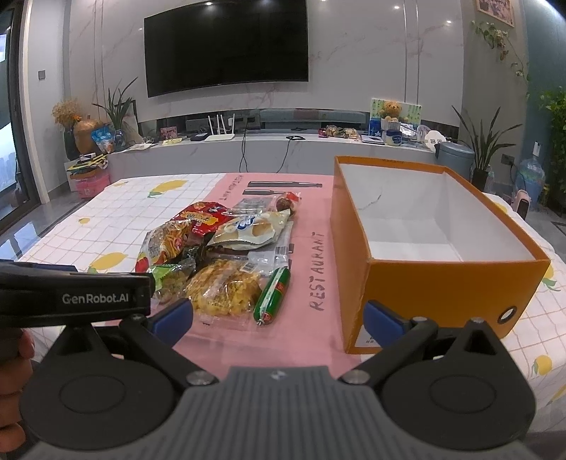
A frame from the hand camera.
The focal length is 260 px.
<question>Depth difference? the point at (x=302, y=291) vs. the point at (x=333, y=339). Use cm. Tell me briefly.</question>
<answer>Close to 6.2 cm.</answer>
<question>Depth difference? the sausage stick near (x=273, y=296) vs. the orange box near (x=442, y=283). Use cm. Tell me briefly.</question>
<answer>Close to 10.0 cm.</answer>
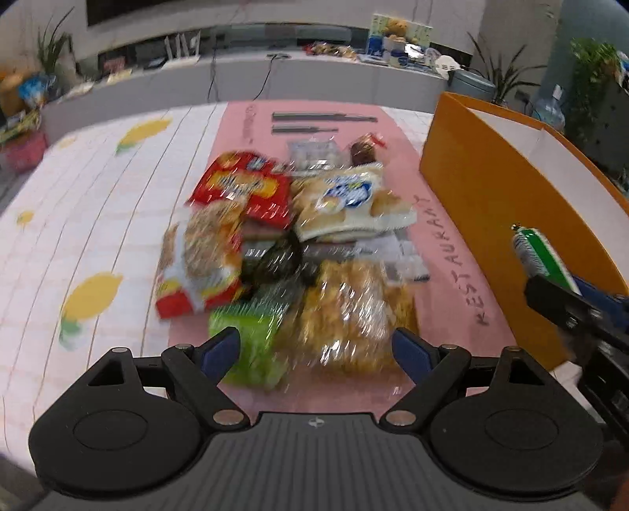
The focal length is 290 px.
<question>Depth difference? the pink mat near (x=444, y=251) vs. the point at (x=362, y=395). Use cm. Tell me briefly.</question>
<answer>Close to 9.1 cm.</answer>
